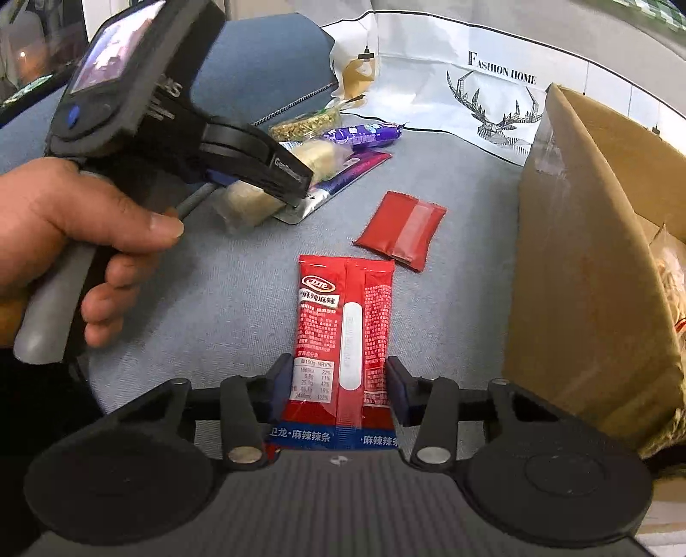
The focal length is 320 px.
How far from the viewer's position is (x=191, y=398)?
82mm

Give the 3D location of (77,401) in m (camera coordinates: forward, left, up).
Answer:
(0.154, 0.181, -0.078)

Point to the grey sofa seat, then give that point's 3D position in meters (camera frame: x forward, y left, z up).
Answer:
(206,274), at (0.231, 0.103, 0.010)

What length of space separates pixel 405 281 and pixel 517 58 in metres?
0.486

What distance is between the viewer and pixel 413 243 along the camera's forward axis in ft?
0.780

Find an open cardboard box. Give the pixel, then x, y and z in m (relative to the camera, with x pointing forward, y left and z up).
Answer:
(592, 257), at (0.099, -0.101, 0.012)

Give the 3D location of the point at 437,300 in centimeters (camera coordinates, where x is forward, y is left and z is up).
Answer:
(21.7, -6.8, -0.9)

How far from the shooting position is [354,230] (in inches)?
10.20

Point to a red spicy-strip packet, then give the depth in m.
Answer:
(343, 326), 0.150 m

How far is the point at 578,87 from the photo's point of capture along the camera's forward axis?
0.347m

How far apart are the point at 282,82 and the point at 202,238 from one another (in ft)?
0.808

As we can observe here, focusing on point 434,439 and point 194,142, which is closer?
point 434,439

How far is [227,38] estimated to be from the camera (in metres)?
0.263

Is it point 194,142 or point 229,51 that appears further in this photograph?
point 229,51

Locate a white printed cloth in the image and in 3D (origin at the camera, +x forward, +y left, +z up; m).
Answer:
(463, 86), at (0.437, -0.210, 0.344)

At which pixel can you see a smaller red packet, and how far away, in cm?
(401, 229), 24.6 cm

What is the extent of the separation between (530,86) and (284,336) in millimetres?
558

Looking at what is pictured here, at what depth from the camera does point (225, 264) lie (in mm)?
238

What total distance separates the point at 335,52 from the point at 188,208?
343 millimetres

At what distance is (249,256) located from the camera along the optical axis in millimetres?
243

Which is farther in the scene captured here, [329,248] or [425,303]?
[329,248]

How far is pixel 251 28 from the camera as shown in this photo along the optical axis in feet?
0.975
